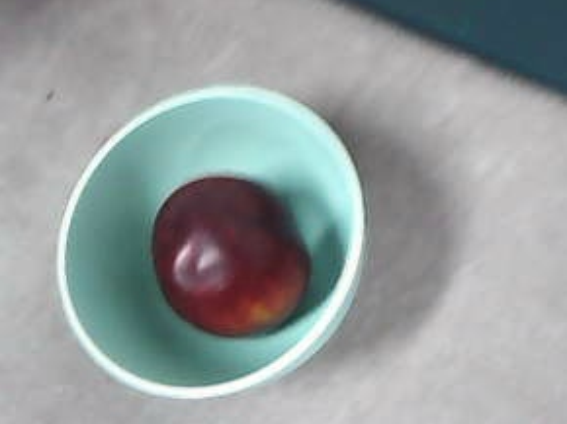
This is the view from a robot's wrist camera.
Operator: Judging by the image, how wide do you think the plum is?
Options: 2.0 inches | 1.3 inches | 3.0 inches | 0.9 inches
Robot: 2.0 inches
